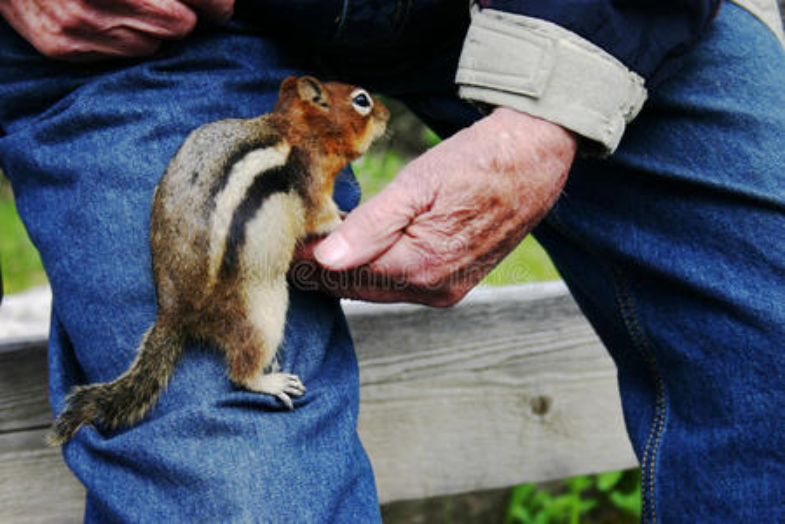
What does the chipmunk measure across? (in cm) Answer: about 7.5cm
